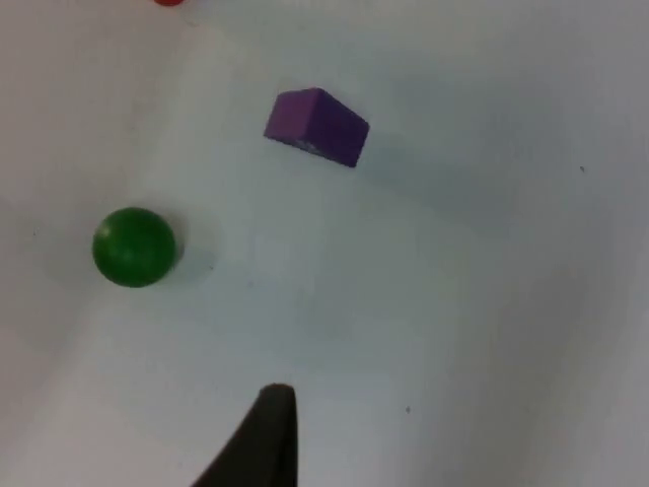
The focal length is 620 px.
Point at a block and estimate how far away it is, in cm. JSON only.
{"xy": [309, 121], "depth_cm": 34.2}
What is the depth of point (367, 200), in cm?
36.6
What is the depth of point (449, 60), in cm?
37.8
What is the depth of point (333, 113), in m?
0.349
